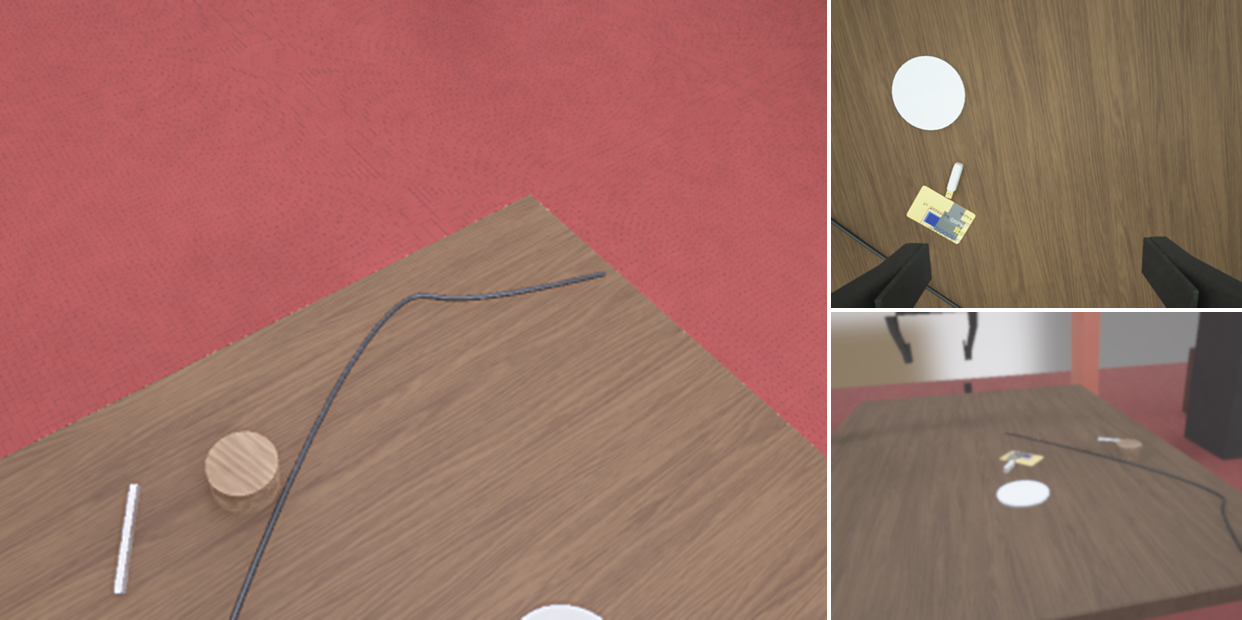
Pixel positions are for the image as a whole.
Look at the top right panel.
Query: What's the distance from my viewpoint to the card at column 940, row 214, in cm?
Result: about 34.9 cm
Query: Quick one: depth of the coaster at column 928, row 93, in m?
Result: about 0.318 m
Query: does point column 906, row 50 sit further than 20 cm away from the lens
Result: yes
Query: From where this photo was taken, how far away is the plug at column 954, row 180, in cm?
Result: about 32.8 cm
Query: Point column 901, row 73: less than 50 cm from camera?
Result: yes
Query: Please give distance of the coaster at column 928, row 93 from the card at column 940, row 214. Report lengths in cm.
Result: about 17.2 cm
